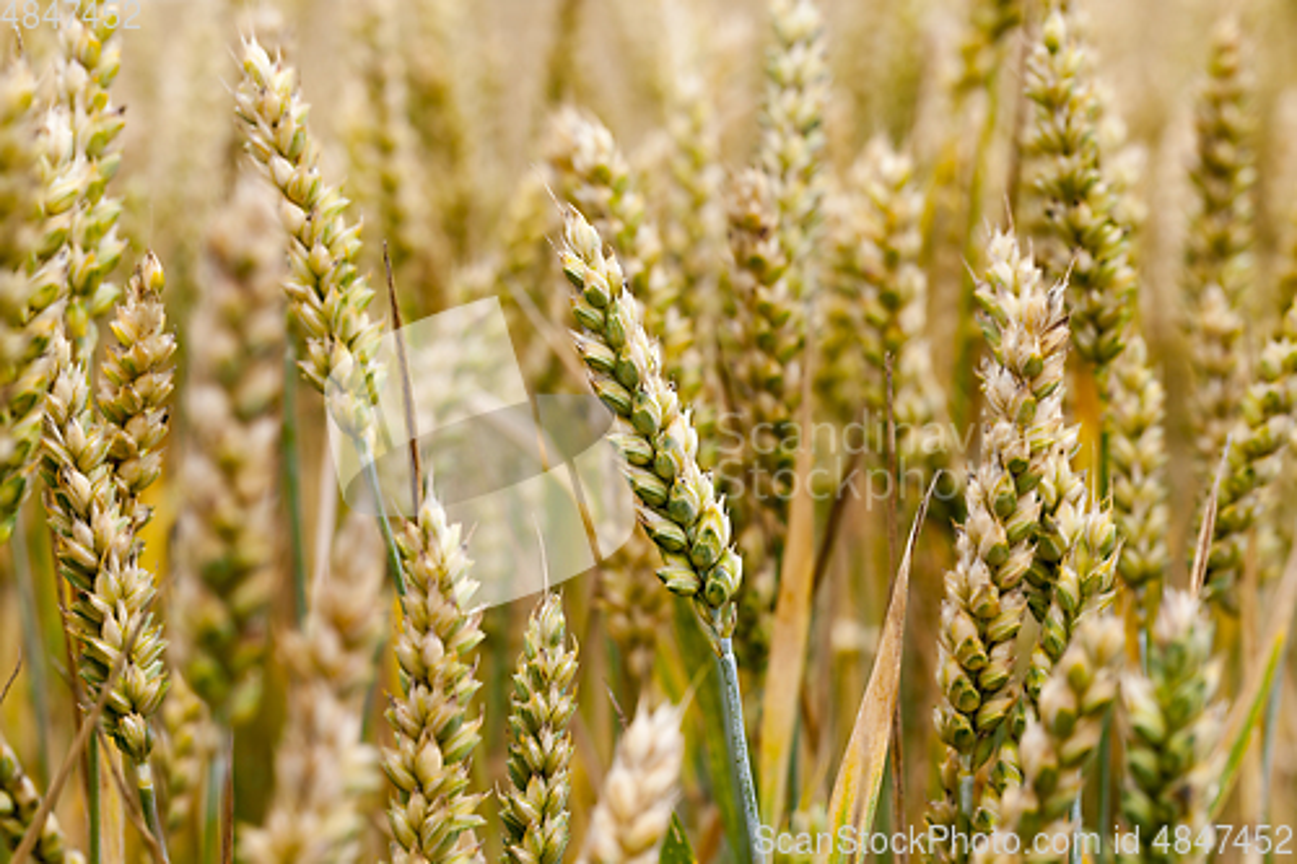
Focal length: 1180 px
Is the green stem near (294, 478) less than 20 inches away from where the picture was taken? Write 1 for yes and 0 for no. 1
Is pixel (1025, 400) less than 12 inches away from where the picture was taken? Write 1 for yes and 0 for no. 1
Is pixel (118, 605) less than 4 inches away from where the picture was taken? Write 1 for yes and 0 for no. 0
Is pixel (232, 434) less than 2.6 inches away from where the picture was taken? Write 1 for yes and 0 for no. 0
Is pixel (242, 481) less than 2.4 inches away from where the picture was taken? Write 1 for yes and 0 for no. 0
